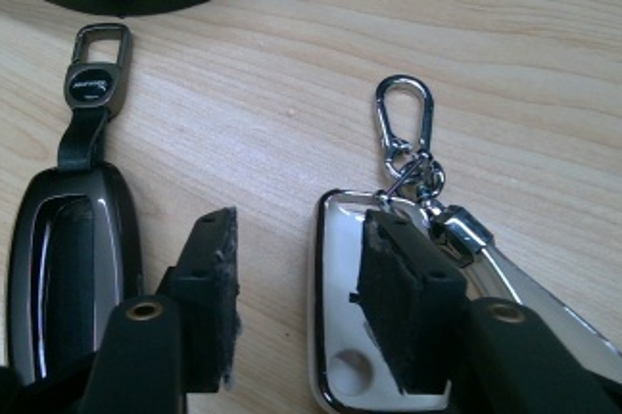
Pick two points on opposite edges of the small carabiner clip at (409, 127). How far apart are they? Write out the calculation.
Actual size ≈ 1.8 cm
Edge pixels: (381, 127), (430, 127)
Size in pixels = 430 - 381 = 49 px
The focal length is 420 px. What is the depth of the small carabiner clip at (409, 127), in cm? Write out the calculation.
Distance from the camera = focal length * actual size / size in pixels = 420 * 1.8 / 49 = 15.4 cm
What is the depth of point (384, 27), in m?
0.169
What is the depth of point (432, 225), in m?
0.129
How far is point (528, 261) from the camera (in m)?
0.137
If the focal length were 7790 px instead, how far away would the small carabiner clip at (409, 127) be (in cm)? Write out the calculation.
Distance from the camera = focal length * actual size / size in pixels = 7790 * 1.8 / 49 = 286.2 cm
